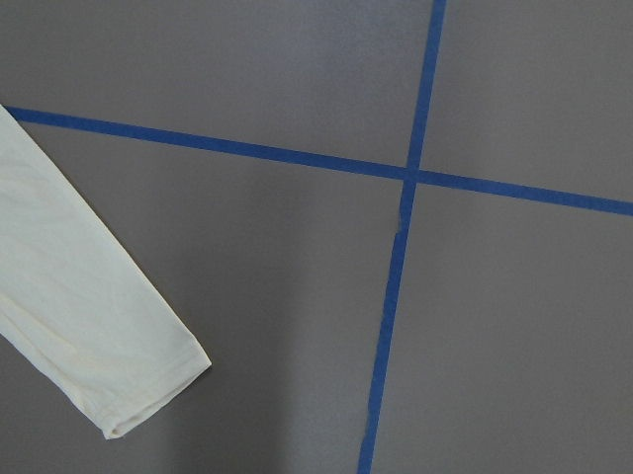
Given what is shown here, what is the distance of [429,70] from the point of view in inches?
13.87

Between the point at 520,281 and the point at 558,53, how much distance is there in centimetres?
17.8

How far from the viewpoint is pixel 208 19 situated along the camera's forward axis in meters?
0.357

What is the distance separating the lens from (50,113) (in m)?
0.358

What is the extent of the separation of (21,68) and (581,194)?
446mm

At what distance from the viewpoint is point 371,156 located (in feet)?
1.155

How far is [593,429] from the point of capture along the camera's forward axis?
0.346 metres

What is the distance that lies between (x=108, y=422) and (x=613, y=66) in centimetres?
47.6

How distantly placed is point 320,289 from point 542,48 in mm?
252

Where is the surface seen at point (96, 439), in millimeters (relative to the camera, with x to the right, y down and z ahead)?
(-172, 159, 354)

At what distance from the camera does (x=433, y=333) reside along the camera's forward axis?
0.350m

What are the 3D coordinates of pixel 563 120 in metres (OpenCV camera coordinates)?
(0.188, -0.088, 0.350)

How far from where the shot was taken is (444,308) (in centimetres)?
35.0

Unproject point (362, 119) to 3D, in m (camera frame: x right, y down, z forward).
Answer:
(0.034, -0.089, 0.353)

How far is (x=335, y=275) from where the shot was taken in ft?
1.155

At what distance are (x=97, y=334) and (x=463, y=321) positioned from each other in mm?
282

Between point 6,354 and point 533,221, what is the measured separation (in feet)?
1.382

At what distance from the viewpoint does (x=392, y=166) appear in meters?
0.351
